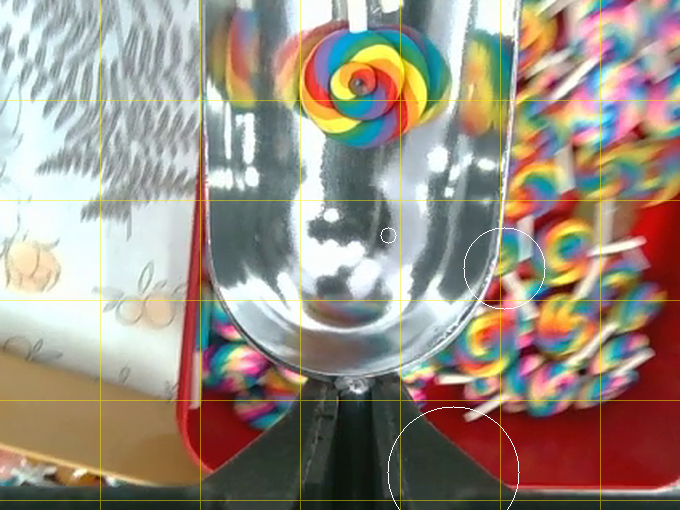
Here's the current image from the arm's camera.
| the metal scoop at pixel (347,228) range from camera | 120 mm |
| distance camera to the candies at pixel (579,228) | 230 mm |
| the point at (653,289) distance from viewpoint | 241 mm |
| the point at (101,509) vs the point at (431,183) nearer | the point at (101,509) |
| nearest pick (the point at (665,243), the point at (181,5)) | the point at (181,5) |
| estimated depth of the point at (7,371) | 212 mm |
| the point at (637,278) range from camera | 244 mm |
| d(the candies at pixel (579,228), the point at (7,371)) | 207 mm |
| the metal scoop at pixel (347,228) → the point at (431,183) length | 18 mm |
